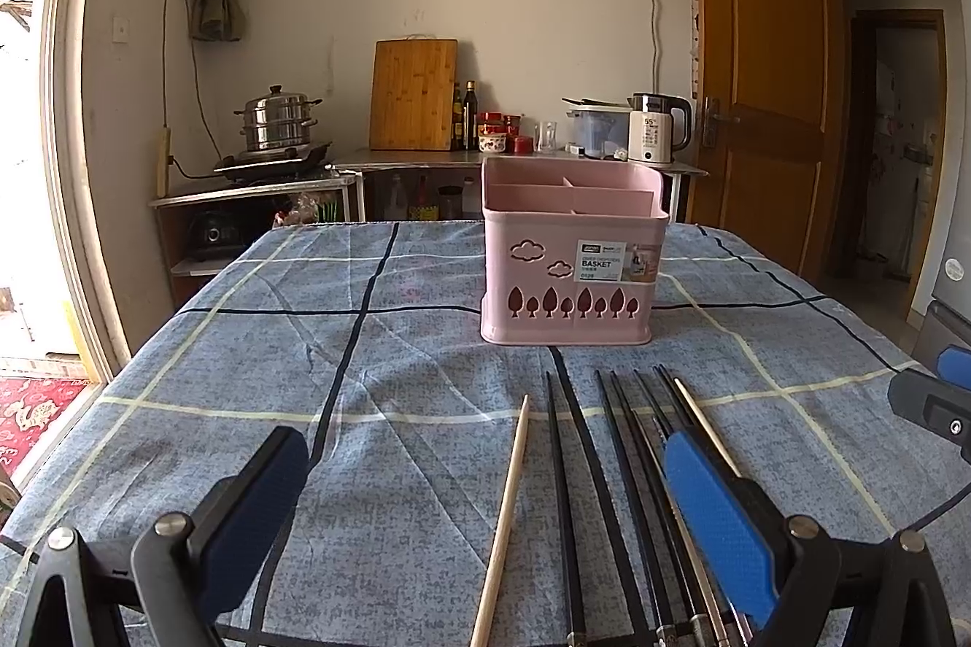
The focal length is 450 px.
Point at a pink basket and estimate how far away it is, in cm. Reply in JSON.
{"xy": [573, 230], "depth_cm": 32.8}
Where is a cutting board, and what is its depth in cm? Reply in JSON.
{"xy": [411, 115], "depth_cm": 154.6}
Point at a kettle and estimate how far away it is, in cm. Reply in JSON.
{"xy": [654, 111], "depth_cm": 124.0}
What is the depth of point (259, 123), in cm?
125.4
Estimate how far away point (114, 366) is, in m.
1.06
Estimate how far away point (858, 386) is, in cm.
27.9
